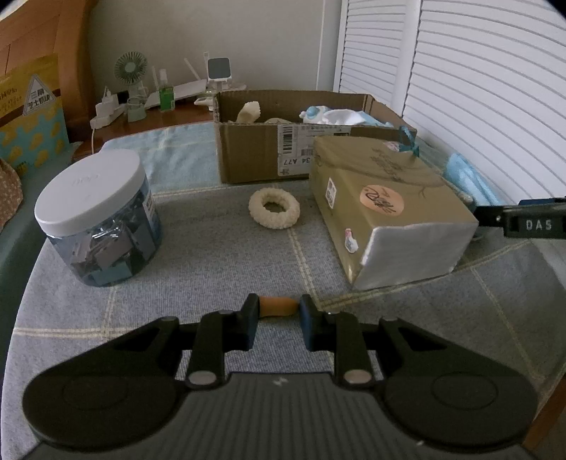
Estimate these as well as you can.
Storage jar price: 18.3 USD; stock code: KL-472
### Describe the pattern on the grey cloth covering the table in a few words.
Thin, pale crossing lines

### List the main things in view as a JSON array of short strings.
["lidded jar", "cream ring", "open cardboard box", "tan box", "small fan", "green bottle", "yellow patterned bag", "grey cloth", "white slatted blind", "black gripper"]

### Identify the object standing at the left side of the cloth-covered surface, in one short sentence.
It is a clear jar with a white lid.

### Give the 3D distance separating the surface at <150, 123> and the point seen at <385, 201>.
25.6 inches.

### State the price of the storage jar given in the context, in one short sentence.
The storage jar costs 18.3 USD.

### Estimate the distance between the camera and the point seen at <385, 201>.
5.9 inches.

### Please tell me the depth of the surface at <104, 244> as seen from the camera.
5.9 inches.

